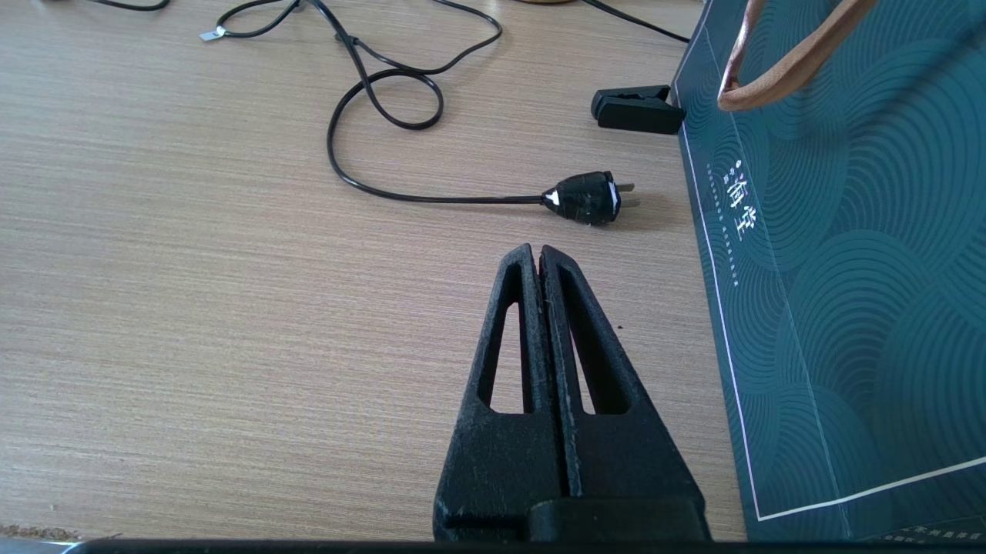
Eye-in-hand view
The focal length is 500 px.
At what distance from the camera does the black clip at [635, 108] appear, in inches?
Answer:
Roughly 10.8 in.
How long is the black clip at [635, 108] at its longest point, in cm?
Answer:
It's 5.1 cm long.
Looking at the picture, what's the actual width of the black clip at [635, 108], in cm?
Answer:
2.4 cm
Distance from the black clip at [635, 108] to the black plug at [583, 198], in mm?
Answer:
~75 mm
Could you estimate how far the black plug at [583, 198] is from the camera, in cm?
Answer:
Roughly 24.0 cm from the viewpoint.
